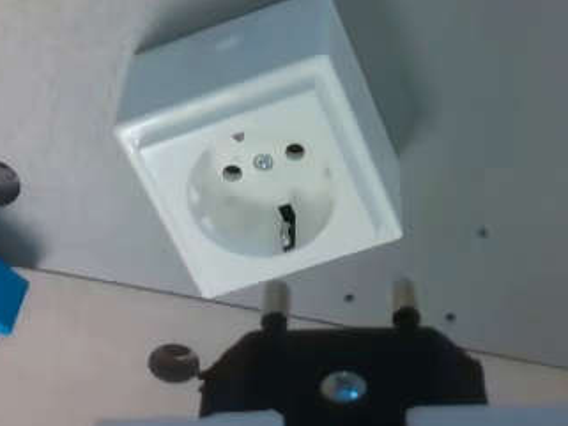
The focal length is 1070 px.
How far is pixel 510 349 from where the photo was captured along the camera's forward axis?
376 millimetres

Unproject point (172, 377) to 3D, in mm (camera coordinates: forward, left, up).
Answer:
(388, 39, -58)

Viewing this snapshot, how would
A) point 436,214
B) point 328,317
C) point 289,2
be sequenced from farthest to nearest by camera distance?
point 328,317 > point 436,214 > point 289,2

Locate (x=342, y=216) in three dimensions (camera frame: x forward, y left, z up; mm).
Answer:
(290, -16, -1)

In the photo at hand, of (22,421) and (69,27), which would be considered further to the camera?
(22,421)

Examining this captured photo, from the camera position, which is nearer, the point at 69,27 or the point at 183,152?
the point at 183,152

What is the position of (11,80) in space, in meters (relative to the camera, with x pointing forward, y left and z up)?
(0.326, 0.082, 0.040)

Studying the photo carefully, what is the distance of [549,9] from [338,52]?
6.7 cm

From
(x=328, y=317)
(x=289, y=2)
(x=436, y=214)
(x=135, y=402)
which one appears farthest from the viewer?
(x=135, y=402)

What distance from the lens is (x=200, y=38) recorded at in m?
0.308

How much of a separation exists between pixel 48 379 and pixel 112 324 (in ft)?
0.115

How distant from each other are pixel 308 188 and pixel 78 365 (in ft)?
0.432

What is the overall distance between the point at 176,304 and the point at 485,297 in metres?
0.105

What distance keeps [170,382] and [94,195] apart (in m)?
0.081

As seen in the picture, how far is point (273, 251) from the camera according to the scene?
299 mm

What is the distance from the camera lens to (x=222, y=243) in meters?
0.296

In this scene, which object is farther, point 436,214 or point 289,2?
point 436,214

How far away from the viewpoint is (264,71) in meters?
0.276

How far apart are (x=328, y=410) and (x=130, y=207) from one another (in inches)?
9.56

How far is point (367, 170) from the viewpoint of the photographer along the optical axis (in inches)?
11.19

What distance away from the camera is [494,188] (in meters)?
0.341

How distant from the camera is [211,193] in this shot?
11.77 inches

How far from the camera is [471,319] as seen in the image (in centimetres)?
36.9
